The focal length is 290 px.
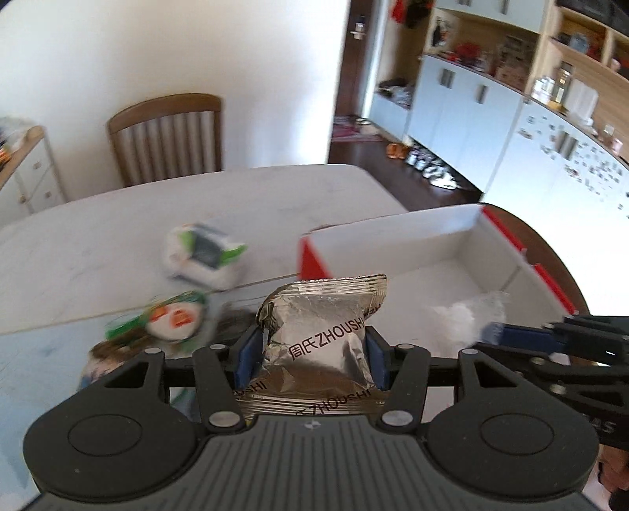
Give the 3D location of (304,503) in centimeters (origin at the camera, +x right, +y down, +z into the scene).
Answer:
(-0.1, 4.0, 3.6)

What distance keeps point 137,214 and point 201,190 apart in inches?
5.04

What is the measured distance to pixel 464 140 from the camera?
1.85 m

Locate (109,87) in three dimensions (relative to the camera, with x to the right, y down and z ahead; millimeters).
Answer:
(-757, -655, 765)

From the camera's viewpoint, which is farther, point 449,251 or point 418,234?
point 449,251

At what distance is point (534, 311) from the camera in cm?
30.0

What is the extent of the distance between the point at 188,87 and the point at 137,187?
686mm

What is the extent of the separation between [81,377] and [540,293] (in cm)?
57.1

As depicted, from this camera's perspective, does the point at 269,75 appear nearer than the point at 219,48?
No

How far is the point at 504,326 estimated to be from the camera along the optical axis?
0.508 ft

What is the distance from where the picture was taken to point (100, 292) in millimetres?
330

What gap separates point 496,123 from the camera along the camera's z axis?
152.6 centimetres

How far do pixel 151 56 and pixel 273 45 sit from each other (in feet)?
1.56

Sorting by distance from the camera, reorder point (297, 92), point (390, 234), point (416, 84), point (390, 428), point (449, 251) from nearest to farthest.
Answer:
point (390, 428) < point (390, 234) < point (449, 251) < point (297, 92) < point (416, 84)

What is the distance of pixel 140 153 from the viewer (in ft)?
3.14

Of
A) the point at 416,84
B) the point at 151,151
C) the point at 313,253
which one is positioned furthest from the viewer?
the point at 416,84

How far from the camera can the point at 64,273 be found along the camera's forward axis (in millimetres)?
339

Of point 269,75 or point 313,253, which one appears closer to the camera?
point 313,253

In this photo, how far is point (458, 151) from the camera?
6.354ft

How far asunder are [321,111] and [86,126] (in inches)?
40.78

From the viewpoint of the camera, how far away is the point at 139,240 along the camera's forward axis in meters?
0.40

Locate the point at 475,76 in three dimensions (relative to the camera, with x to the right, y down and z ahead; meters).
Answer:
(1.164, -1.303, 1.530)

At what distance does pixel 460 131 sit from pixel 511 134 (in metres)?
0.46
